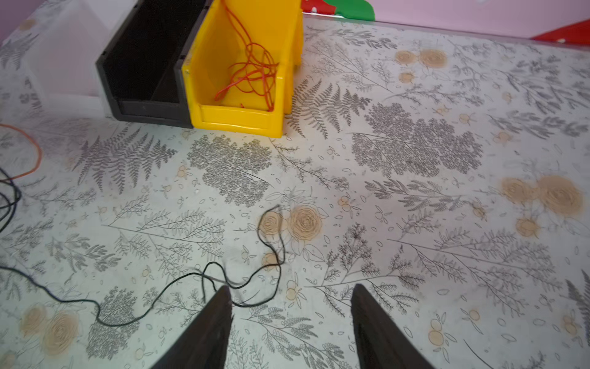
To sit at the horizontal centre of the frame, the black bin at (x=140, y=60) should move right.
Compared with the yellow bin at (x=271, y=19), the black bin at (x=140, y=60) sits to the left in the photo.
